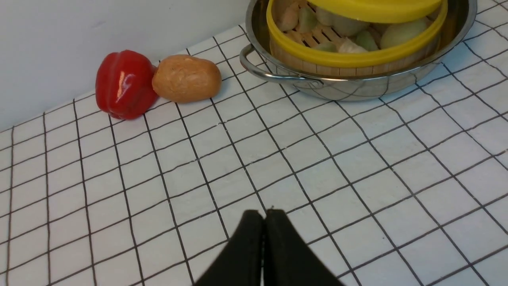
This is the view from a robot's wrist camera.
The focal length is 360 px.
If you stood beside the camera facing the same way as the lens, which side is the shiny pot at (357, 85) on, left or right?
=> right
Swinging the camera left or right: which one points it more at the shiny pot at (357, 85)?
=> right
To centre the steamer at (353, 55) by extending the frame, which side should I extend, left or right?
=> right
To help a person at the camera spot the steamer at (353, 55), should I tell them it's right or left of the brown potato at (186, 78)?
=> right
